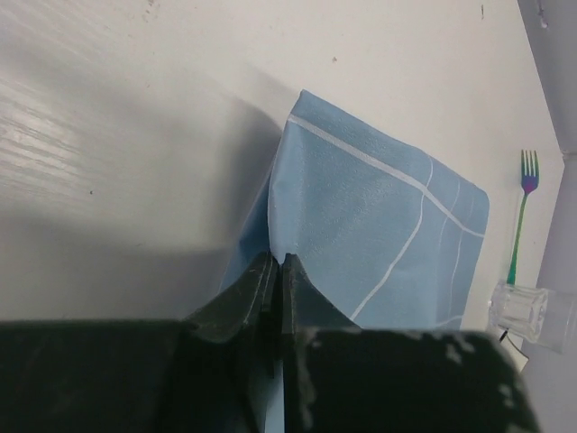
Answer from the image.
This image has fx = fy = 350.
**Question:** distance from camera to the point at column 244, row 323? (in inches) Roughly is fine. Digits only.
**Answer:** 3

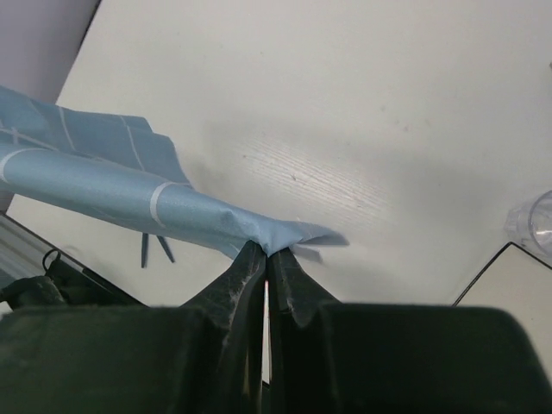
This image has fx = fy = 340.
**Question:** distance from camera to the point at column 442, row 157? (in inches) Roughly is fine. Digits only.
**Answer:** 19

